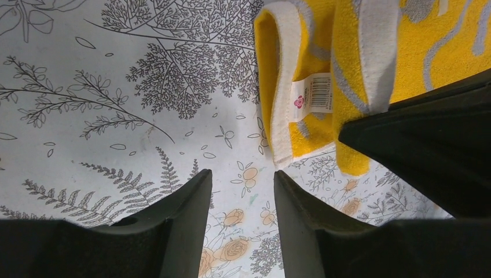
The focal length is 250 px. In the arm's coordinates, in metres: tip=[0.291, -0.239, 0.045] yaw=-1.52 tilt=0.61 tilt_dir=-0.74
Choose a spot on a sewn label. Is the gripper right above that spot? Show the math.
Sewn label: at (311, 89)
Where the gripper would land: (218, 146)
Error right in the picture ≈ 0.063 m
Error up in the picture ≈ 0.039 m
Picture right, in the arm's axes = (cos(yaw), sin(yaw)) = (cos(-1.52), sin(-1.52)) = (0.051, -0.999)
Picture up, in the arm's axes = (-sin(yaw), cos(yaw)) = (0.999, 0.051)
Move = error right × picture right + error up × picture up = 0.063 × (0.051, -0.999) + 0.039 × (0.999, 0.051) = (0.042, -0.061) m
Goal = tip + move = (0.291, -0.239) + (0.042, -0.061) = (0.333, -0.300) m
Length of the move = √(0.042² + (-0.061)²) = 0.074 m
Lined up (within 0.02 m)? 0.074 ≥ 0.02, so no
